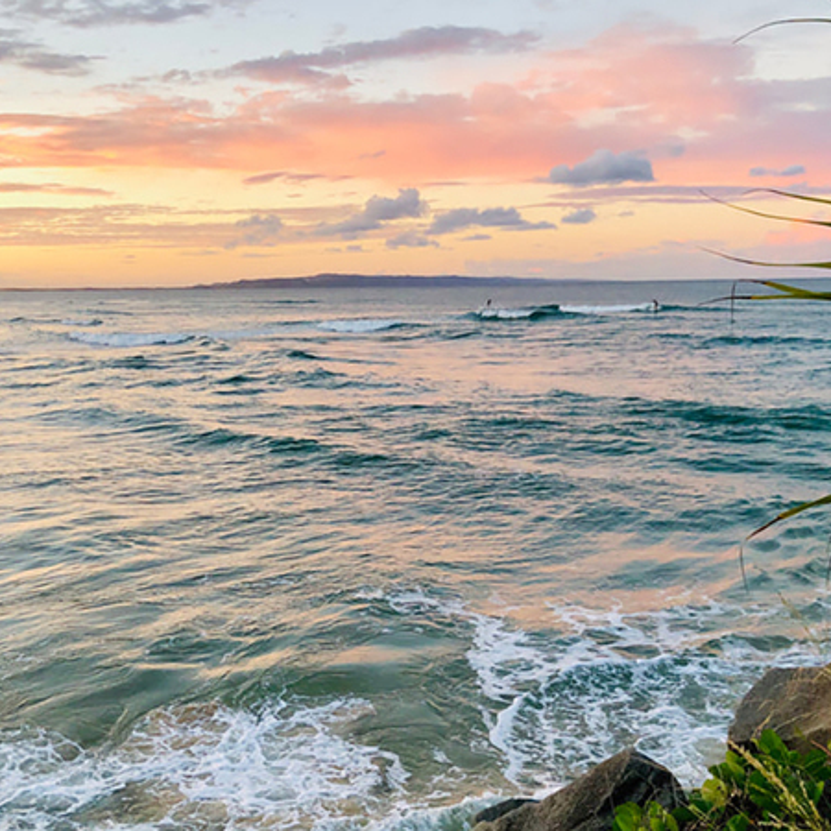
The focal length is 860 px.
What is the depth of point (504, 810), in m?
4.43
